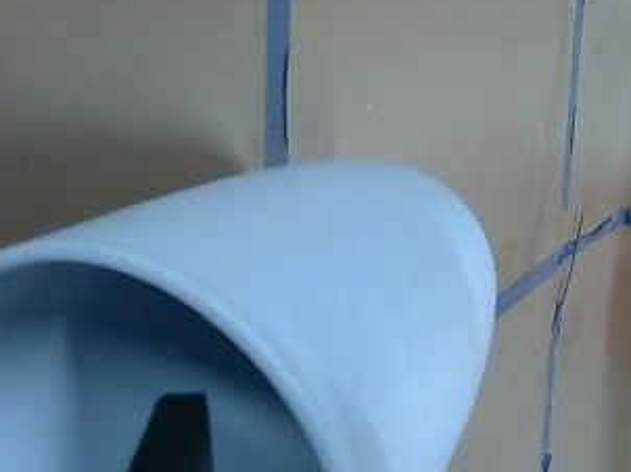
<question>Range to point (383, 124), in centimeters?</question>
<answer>28.5 centimeters</answer>
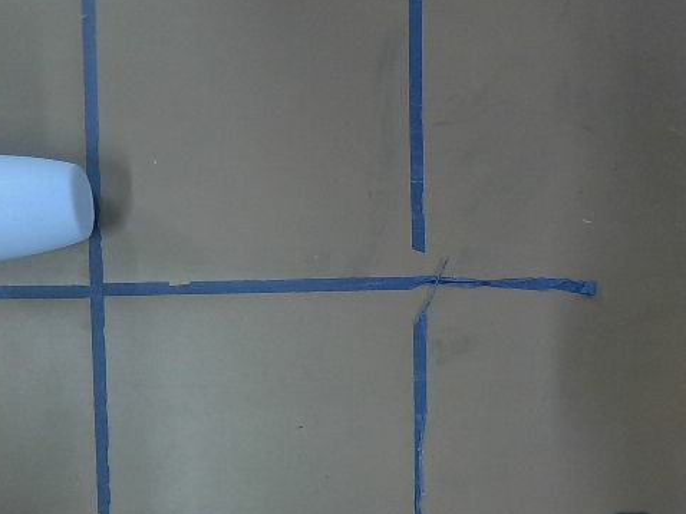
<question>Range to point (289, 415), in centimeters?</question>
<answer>50.4 centimeters</answer>
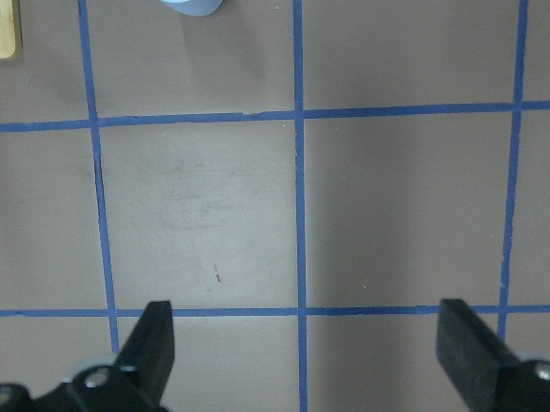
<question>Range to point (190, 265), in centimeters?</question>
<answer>53.9 centimeters</answer>
